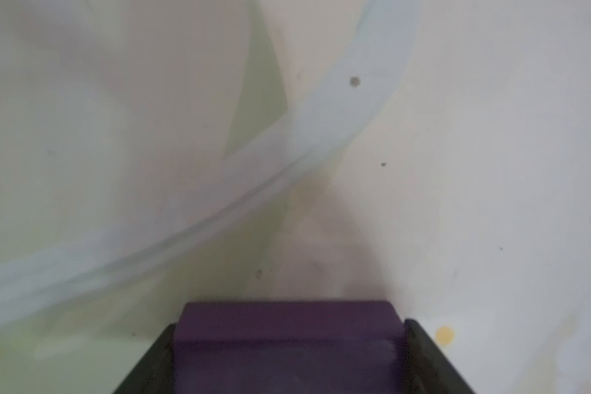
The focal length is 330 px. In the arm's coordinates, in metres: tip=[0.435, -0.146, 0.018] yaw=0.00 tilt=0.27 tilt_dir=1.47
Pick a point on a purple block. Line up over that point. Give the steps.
Purple block: at (279, 369)
Where the gripper would land: (294, 342)
Offset right in the image ≈ -0.004 m
Offset up in the image ≈ 0.003 m
Image right, in the arm's axes = (cos(yaw), sin(yaw)) = (cos(0.00), sin(0.00)) = (1.000, 0.000)
Image up, in the arm's axes = (-sin(yaw), cos(yaw)) = (0.000, 1.000)
Move = offset right × image right + offset up × image up = -0.004 × (1.000, 0.000) + 0.003 × (0.000, 1.000) = (-0.004, 0.003) m
Goal = tip + move = (0.435, -0.146) + (-0.004, 0.003) = (0.431, -0.143) m
Distance to move = √((-0.004)² + 0.003²) = 0.005 m
Already lined up (within 0.02 m)? 0.005 < 0.02, so yes
